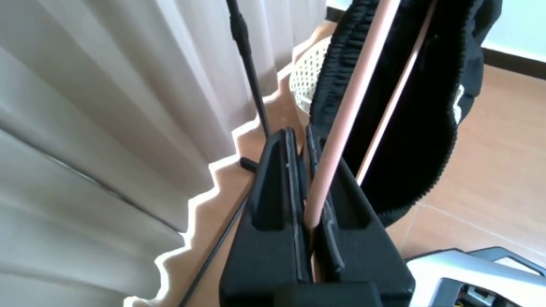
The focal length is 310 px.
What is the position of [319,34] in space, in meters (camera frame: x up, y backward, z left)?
(0.597, -1.522, -0.235)

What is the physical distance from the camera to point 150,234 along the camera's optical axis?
1.081 m

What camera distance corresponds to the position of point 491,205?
1.145 m

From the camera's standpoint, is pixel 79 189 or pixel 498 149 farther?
pixel 498 149

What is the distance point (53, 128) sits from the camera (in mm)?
622

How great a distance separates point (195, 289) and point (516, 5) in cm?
177.1

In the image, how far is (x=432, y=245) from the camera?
111.7cm

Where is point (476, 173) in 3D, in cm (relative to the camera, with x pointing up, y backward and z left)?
(-8.2, -121.5, -82.0)

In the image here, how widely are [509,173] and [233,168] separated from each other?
115.1cm

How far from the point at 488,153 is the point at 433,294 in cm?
73.4

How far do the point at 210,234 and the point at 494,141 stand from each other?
4.170 ft

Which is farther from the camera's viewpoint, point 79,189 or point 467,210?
point 467,210

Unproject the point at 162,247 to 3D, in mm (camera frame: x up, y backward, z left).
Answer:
(-366, -1185, 428)

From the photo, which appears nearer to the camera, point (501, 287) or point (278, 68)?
point (501, 287)

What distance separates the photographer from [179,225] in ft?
4.057

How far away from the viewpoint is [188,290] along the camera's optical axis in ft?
4.000

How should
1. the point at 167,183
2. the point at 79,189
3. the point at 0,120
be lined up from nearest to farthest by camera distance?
the point at 0,120 < the point at 79,189 < the point at 167,183

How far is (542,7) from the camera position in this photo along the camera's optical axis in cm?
121.6

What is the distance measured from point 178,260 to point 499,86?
1640 millimetres

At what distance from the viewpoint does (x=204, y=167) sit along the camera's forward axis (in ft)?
4.111

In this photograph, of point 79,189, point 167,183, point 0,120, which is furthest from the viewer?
point 167,183

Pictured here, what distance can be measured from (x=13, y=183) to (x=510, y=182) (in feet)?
5.066

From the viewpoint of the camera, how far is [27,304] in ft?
2.374
